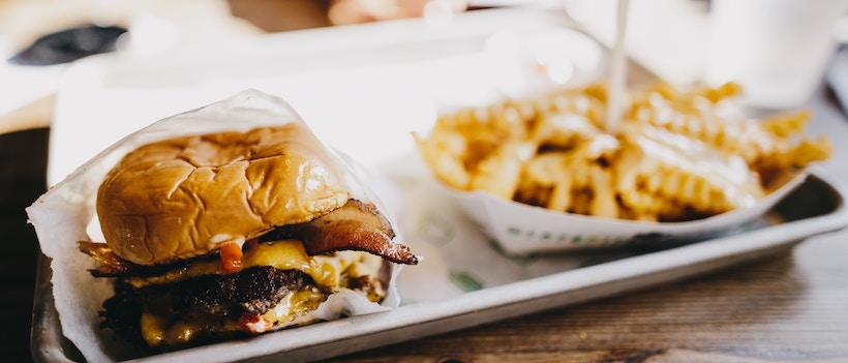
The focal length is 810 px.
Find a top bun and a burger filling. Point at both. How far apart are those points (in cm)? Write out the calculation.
Top bun: at (215, 191), depth ≈ 31.8 cm
Burger filling: at (247, 280), depth ≈ 32.6 cm
Offset across the image ≈ 3.7 cm
Depth offset = 32.6 - 31.8 = 0.8 cm
Straight-line distance = √(offset across the image² + depth offset²) = √(3.7² + 0.8²) = 3.8 cm
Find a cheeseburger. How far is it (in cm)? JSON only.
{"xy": [234, 238], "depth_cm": 31.9}
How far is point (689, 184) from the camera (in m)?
0.411
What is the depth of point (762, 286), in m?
0.402
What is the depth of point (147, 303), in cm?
33.3
